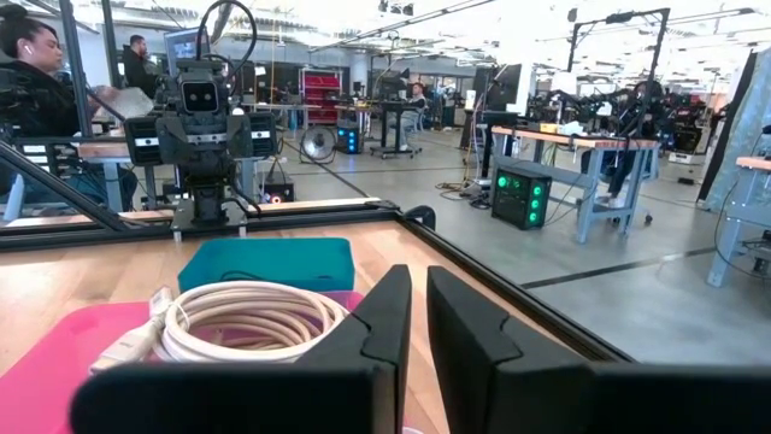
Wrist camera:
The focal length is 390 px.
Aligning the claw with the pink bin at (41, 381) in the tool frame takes 0.267 m to the left and 0.164 m down.
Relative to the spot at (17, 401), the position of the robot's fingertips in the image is higher.
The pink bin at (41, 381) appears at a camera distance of 0.291 m.
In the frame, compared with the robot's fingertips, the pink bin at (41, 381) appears lower.
